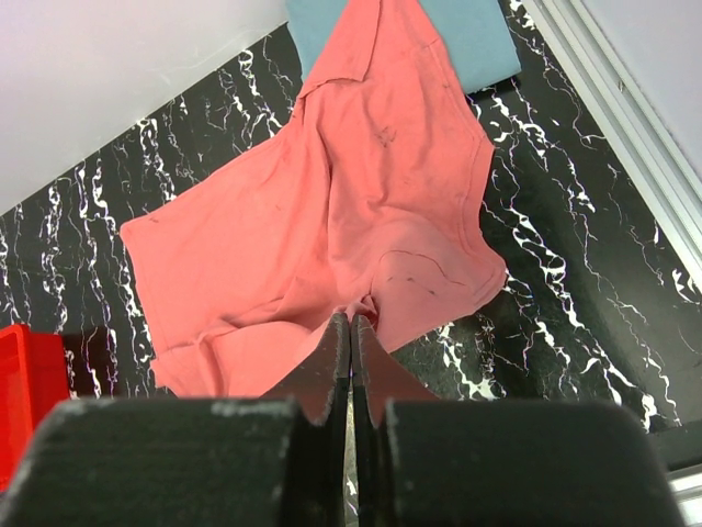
What's the z-distance of the spot at pixel (276, 194) from the camera? ~623 millimeters.
i need the depth for the spot at pixel (564, 222) ~487 millimeters.
What's the depth to the spot at pixel (392, 42)? ~544 millimeters.
Is the spot at pixel (443, 152) less than 300 millimeters away from where the picture was taken? True or false? False.
Can you measure the spot at pixel (443, 152) to the spot at pixel (431, 71)? ~98 millimeters.
What's the range from the camera to the spot at pixel (573, 149)? ~494 millimeters.
Camera-to-spot at pixel (431, 71) range? ~528 millimeters.
